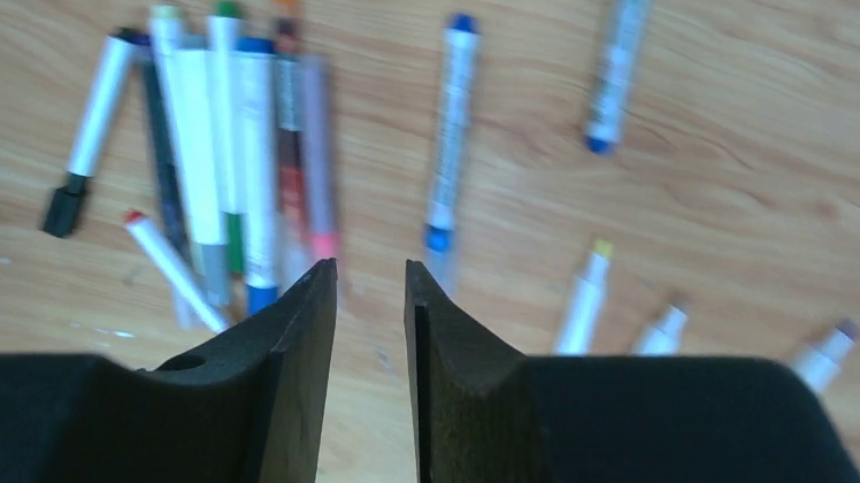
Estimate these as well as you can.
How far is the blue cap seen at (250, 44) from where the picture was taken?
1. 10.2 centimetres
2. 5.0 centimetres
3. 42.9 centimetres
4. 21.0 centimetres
4
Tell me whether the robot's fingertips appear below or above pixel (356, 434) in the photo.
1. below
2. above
2
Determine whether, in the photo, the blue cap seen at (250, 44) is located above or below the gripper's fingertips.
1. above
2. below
1
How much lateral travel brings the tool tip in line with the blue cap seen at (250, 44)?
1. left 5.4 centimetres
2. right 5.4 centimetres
1
